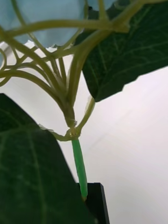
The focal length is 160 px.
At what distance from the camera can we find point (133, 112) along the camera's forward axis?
15.58 inches

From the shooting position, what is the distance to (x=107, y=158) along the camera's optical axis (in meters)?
0.382

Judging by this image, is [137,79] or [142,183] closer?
[142,183]

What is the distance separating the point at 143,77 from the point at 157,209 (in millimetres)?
300

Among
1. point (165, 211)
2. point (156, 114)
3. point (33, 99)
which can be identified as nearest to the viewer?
point (165, 211)

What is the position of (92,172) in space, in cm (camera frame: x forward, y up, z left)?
(38.3, -14.3, -1.9)

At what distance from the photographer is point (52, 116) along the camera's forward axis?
1.503ft

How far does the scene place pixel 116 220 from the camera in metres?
0.340

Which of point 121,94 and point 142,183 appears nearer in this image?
point 142,183

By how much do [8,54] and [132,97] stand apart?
475 mm

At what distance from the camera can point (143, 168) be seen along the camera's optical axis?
1.163ft

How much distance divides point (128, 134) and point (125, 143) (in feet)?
0.073

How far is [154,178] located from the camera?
1.126 feet

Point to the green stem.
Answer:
[79,168]

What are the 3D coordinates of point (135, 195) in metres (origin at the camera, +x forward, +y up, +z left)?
(0.344, -0.177, -0.109)

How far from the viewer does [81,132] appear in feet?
1.374

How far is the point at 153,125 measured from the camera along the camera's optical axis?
373mm

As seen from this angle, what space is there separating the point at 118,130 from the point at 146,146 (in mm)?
71
